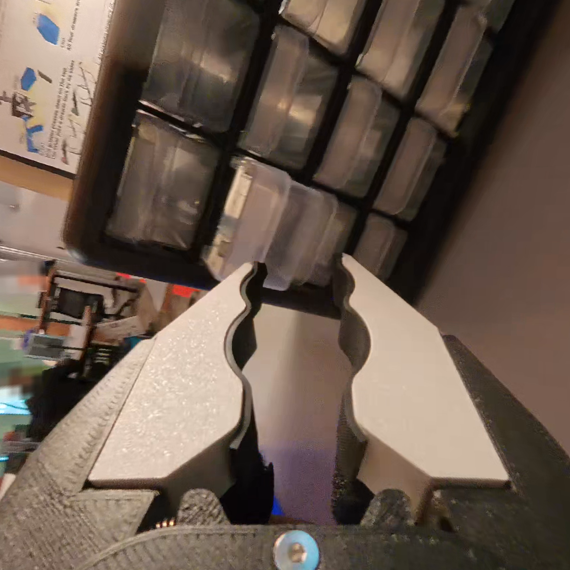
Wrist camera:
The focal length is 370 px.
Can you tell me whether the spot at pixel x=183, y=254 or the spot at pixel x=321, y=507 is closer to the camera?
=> The spot at pixel x=183, y=254
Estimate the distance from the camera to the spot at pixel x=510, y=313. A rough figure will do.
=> About 21 centimeters
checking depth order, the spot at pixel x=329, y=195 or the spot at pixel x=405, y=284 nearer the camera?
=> The spot at pixel x=329, y=195
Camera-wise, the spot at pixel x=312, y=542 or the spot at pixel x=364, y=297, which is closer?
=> The spot at pixel x=312, y=542
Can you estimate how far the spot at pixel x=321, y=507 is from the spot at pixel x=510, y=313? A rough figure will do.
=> About 21 centimeters
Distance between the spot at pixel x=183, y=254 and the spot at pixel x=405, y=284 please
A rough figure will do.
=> About 15 centimeters
